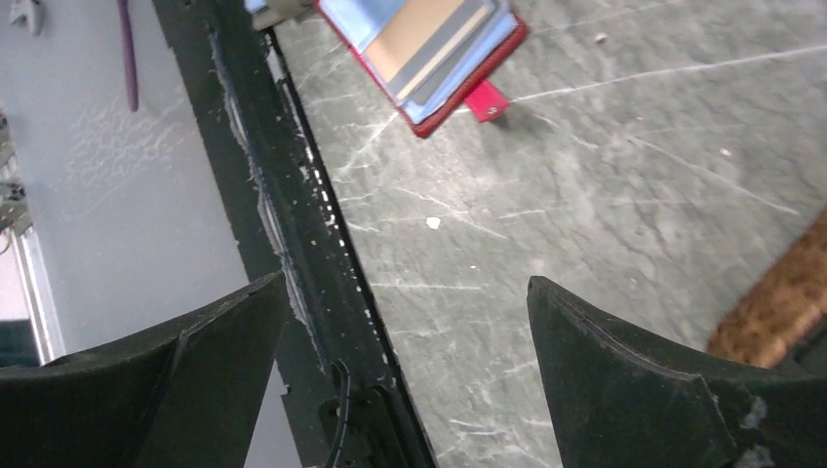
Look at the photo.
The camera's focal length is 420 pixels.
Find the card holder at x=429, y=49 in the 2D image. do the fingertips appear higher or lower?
Lower.
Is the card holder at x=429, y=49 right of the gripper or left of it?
Right.
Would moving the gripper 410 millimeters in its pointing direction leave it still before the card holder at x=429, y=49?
No.
